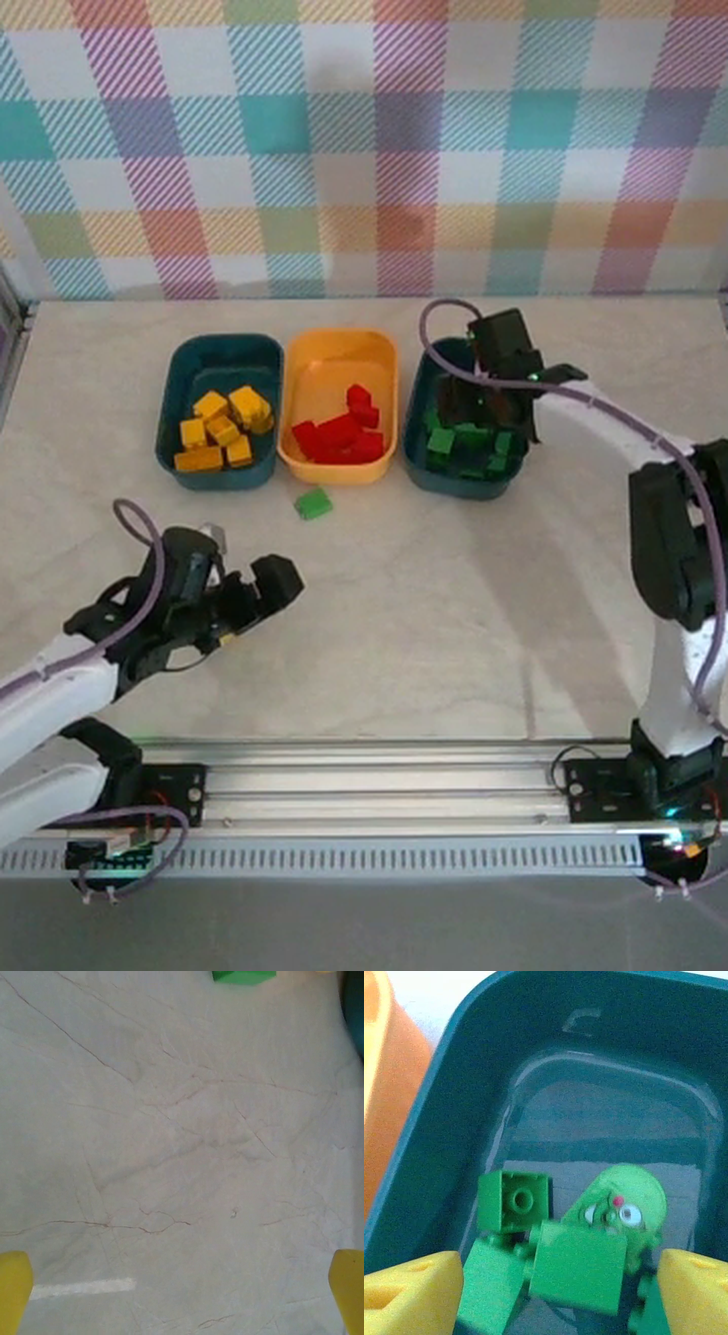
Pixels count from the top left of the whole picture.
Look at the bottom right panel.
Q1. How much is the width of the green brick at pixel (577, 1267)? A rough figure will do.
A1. 0.04 metres

